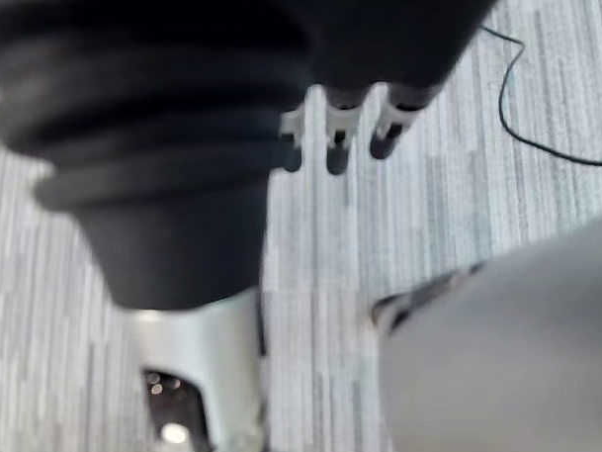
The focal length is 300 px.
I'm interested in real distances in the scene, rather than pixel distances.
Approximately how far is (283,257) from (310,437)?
35.3 centimetres

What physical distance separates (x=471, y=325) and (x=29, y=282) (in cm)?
135.5

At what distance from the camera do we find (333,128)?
0.508ft

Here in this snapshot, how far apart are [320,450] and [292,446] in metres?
0.06

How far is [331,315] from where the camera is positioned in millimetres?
578

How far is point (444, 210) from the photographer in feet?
1.79

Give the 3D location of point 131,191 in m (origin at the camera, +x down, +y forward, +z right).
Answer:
(-0.005, 0.042, -0.024)

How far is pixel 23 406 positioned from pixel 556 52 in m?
1.65

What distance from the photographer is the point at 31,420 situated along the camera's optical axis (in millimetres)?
862

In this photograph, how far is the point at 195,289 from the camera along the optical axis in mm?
47

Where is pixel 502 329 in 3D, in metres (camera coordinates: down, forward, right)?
(0.051, 0.147, 0.099)

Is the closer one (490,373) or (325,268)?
(490,373)

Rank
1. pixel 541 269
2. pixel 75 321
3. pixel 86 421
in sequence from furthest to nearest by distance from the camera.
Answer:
pixel 75 321, pixel 86 421, pixel 541 269

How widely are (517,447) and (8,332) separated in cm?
147.1

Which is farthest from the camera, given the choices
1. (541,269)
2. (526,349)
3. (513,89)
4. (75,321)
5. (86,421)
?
(75,321)

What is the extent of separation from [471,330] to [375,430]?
0.46 m

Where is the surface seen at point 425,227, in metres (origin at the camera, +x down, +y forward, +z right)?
(0.004, 0.549, 0.226)

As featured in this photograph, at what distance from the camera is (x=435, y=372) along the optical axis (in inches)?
7.05

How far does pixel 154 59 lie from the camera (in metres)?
0.04

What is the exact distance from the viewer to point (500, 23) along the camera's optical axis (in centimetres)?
57.5

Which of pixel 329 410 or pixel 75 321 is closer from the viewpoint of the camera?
pixel 329 410

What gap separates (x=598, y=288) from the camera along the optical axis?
120 mm

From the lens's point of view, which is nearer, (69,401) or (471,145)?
(471,145)
